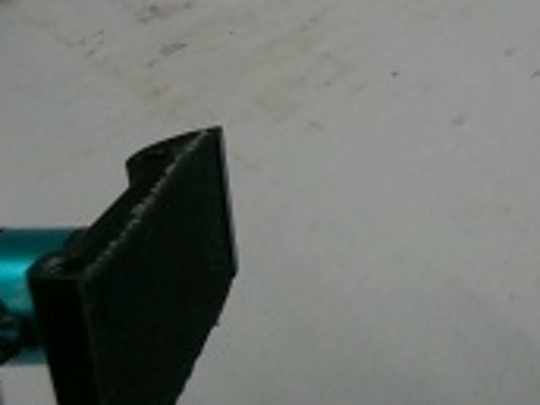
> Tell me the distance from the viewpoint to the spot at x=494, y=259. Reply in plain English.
It's about 152 millimeters away.
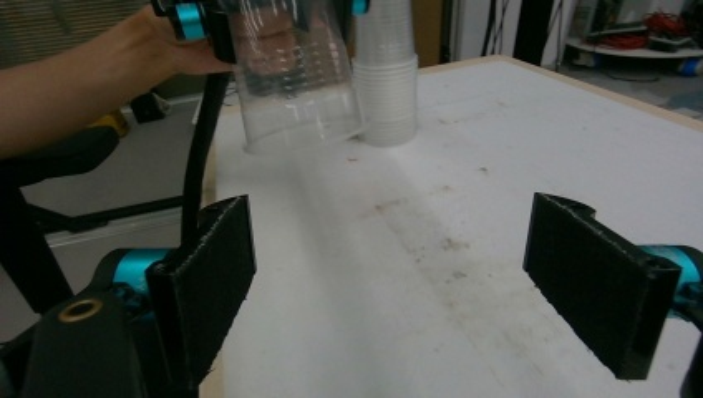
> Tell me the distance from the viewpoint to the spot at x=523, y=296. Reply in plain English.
It's about 231 millimeters away.
